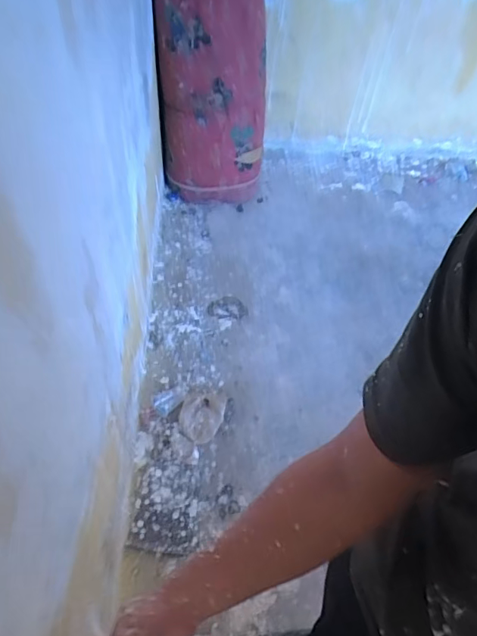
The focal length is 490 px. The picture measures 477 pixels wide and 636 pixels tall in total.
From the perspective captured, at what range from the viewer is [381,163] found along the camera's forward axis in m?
2.302

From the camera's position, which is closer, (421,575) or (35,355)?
(421,575)

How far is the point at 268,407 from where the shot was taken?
145.2cm

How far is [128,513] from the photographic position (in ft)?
4.064

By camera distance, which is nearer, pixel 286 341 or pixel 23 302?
pixel 23 302

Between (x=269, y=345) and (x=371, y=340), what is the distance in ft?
1.059

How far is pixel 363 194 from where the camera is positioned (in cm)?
213.0

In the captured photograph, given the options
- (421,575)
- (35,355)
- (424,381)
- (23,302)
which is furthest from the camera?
(35,355)

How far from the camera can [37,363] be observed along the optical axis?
1525 millimetres

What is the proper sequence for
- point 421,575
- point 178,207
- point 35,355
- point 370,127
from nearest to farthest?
point 421,575 < point 35,355 < point 178,207 < point 370,127

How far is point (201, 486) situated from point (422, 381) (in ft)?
3.621

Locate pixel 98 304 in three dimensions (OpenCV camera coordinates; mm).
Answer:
(-342, -32, 1191)

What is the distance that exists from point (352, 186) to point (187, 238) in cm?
84.6

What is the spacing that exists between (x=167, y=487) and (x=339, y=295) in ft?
2.796

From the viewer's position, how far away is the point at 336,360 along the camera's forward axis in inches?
60.12

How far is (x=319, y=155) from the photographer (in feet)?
7.292

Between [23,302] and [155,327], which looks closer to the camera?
[23,302]

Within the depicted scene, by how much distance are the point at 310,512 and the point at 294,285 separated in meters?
1.343

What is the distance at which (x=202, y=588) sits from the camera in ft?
1.597

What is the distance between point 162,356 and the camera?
1.536 meters

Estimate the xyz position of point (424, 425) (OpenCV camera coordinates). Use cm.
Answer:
(12.7, 7.3, 33.2)

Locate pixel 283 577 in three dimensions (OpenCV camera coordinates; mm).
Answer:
(42, 243, 456)

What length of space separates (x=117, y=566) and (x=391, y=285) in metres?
1.229
